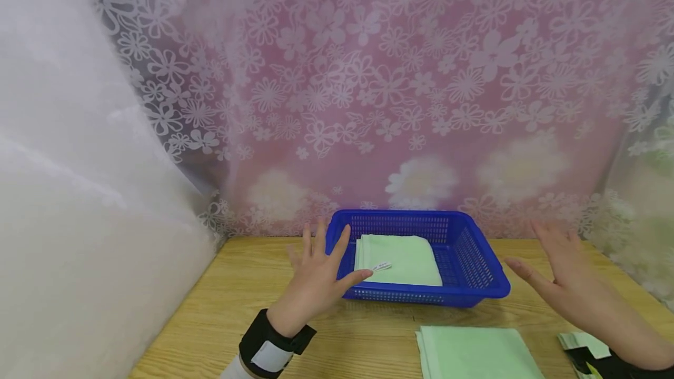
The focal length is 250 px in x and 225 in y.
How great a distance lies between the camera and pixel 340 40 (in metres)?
0.468

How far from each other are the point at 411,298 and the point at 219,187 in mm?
546

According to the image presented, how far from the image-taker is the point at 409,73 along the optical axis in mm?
482

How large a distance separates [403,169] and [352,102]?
21.8 cm

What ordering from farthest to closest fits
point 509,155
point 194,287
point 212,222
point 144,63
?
1. point 212,222
2. point 194,287
3. point 509,155
4. point 144,63

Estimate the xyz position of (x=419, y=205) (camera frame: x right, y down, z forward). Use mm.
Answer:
(234, 47, 675)

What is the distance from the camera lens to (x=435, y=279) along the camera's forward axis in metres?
0.528

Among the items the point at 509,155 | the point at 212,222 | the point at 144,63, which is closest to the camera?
the point at 144,63

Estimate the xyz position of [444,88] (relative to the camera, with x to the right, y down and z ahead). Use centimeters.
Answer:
(22.1, -22.1, 49.8)

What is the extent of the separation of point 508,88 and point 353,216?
1.498 feet

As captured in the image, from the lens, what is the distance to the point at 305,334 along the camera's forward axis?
36.4cm

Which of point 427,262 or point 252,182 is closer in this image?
point 427,262

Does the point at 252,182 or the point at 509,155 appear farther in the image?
the point at 252,182

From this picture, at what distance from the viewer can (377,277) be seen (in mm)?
548

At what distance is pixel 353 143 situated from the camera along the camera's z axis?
571mm

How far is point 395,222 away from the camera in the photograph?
689mm

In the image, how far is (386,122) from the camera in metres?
0.543

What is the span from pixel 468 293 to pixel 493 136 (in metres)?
0.355

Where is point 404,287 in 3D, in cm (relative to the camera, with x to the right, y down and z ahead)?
(13.2, 19.9, 46.5)

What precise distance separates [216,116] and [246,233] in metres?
0.405

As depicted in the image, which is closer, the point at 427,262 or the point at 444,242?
the point at 427,262

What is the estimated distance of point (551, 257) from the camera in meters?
0.332

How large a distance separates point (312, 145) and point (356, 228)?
0.913ft
